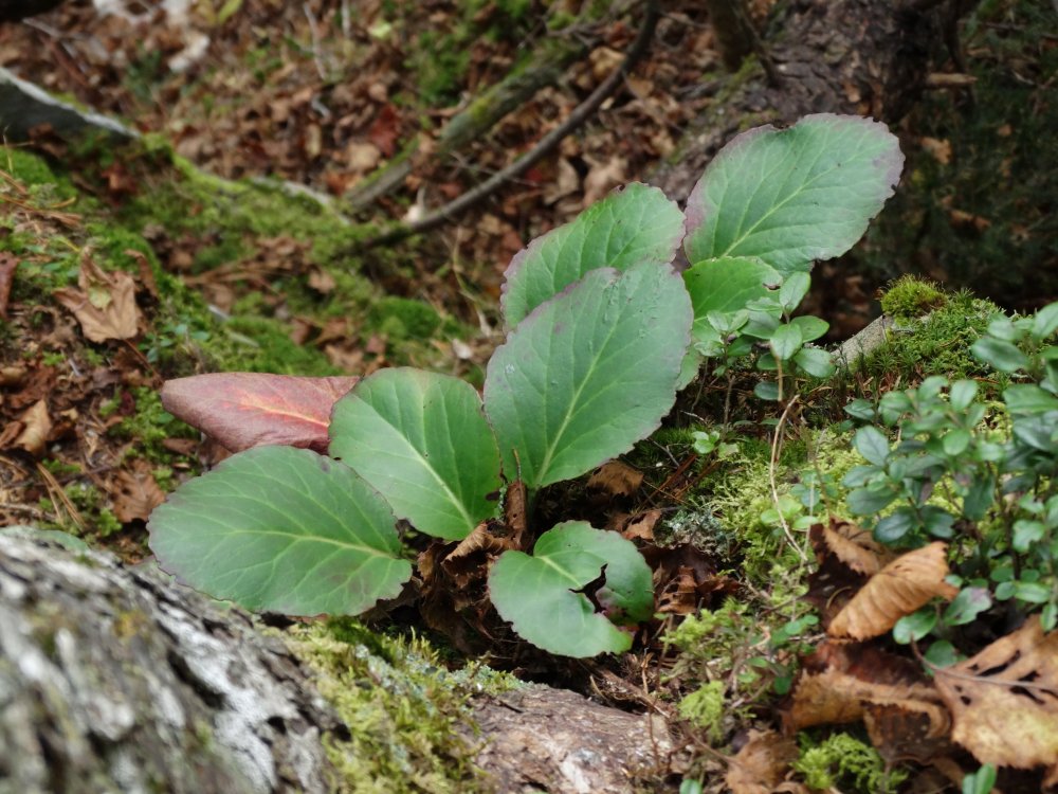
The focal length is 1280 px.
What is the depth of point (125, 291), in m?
0.753
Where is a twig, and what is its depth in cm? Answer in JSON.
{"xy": [772, 480], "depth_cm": 52.8}
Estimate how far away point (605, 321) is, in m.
0.555
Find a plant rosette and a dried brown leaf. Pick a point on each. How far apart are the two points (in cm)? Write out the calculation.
Plant rosette: at (529, 400), depth ≈ 57.3 cm
Dried brown leaf: at (852, 684), depth ≈ 44.6 cm
Difference in the image plane ≈ 15.0 cm
Depth difference = 57.3 - 44.6 = 12.7 cm
Distance = √(difference in the image plane² + depth difference²) = √(15.0² + 12.7²) = 19.7 cm
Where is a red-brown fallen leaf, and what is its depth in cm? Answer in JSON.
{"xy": [257, 407], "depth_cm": 61.0}
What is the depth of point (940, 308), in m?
0.604
